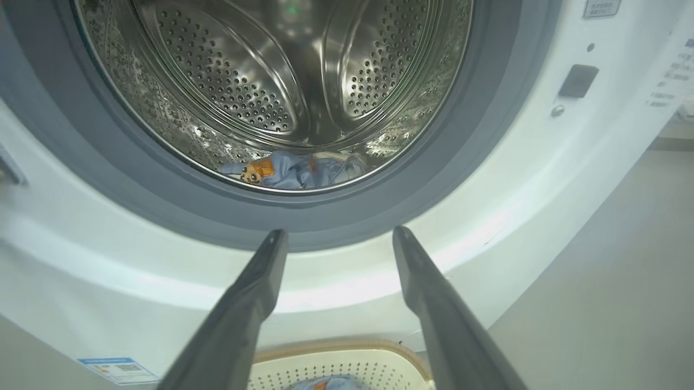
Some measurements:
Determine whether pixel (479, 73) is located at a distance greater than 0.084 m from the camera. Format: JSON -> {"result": true}
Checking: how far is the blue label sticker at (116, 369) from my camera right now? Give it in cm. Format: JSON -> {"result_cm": 32.7}
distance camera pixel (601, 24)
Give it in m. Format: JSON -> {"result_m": 0.153}
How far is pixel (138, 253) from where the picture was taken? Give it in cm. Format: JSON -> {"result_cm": 21.3}
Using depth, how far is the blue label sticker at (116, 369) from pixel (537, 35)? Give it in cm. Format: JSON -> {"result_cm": 54.3}
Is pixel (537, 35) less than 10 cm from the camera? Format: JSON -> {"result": false}
